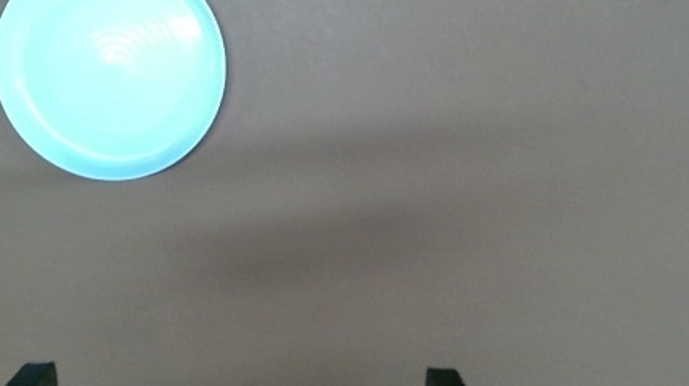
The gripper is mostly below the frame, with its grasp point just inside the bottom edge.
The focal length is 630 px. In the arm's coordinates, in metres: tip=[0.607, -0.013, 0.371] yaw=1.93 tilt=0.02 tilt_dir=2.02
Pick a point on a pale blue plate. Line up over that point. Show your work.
Pale blue plate: pixel (110, 63)
Going straight down, the gripper lands at: (261, 176)
Error right in the image ~ -0.122 m
Error up in the image ~ 0.097 m
Image right, in the arm's axes = (cos(yaw), sin(yaw)) = (cos(1.93), sin(1.93)) = (-0.352, 0.936)
Image up, in the arm's axes = (-sin(yaw), cos(yaw)) = (-0.936, -0.352)
Move = error right * image right + error up * image up = -0.122 * (-0.352, 0.936) + 0.097 * (-0.936, -0.352) = (-0.048, -0.148) m
New position = tip + move = (0.607, -0.013) + (-0.048, -0.148) = (0.559, -0.161) m
Distance to move = sqrt((-0.048)**2 + (-0.148)**2) = 0.156 m
Already lined up (within 0.02 m)? 0.156 >= 0.02, so no
